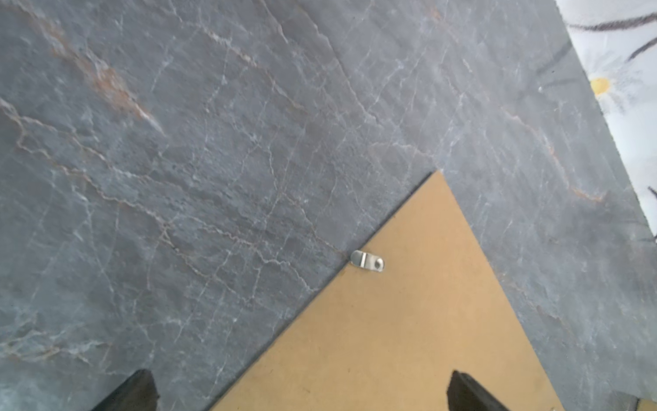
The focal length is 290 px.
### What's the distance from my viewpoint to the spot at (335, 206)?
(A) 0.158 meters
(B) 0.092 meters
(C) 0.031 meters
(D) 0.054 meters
A

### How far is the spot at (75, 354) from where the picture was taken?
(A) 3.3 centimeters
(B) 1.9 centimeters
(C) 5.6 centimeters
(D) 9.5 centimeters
D

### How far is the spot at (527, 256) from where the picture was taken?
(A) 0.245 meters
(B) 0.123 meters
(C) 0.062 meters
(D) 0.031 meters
A

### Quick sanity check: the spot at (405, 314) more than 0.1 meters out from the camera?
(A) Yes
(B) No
A

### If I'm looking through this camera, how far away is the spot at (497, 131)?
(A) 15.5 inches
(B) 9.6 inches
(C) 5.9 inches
B

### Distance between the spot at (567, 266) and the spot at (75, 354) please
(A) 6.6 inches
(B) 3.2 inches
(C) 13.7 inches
C

